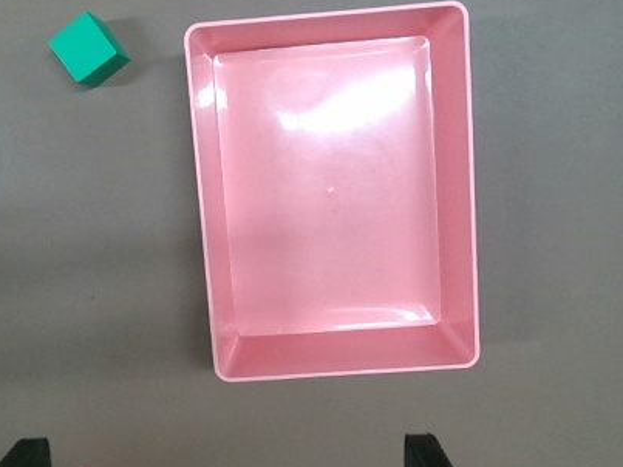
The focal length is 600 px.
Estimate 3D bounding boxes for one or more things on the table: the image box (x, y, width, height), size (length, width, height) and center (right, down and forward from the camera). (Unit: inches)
1. green cube: [49, 12, 81, 75]; [2.2, 2.1, 1.9]; [-8.4, -7.1, 22.6] in
2. pink plastic tray: [186, 2, 293, 378]; [12.9, 9.8, 3.1]; [0.8, -1.5, 23.0] in

